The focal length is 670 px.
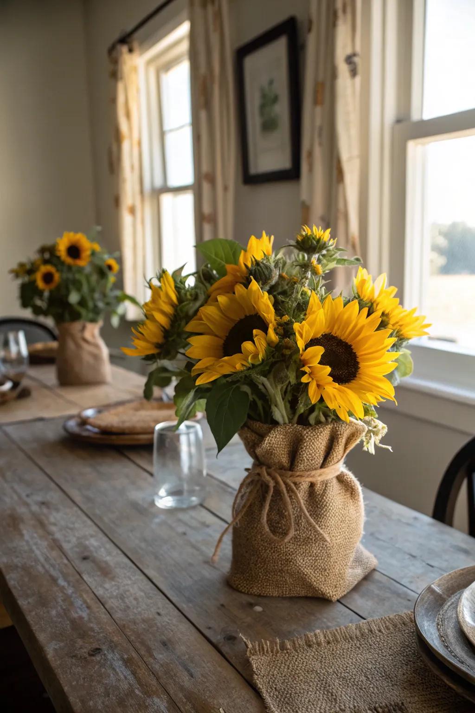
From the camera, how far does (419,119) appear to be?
198 centimetres

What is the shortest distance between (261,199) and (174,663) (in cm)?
229

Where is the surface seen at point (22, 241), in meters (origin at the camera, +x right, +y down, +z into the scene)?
(-1.40, -0.75, 4.36)

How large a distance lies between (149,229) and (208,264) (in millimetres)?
3238

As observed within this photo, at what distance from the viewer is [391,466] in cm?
209

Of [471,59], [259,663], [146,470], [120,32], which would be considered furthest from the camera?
[120,32]

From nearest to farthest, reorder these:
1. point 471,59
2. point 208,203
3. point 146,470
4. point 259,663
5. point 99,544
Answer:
point 259,663 < point 99,544 < point 146,470 < point 471,59 < point 208,203

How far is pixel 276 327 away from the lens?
680mm

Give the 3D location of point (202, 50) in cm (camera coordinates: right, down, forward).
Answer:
(-15, -130, 284)

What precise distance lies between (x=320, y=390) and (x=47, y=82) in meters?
4.28

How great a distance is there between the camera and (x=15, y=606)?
2.62ft

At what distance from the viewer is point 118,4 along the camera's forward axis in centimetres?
388

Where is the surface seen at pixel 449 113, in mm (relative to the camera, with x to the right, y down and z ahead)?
(609, -699, 1917)

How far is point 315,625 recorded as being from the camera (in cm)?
72

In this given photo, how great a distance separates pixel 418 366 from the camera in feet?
6.60

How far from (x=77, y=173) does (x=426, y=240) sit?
3.06 m

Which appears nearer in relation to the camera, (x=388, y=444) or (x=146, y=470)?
(x=146, y=470)

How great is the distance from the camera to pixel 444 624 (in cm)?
63

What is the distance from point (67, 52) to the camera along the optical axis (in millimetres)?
4340

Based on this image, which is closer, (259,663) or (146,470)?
(259,663)

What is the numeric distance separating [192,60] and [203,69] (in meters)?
0.12

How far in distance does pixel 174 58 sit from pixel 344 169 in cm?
197
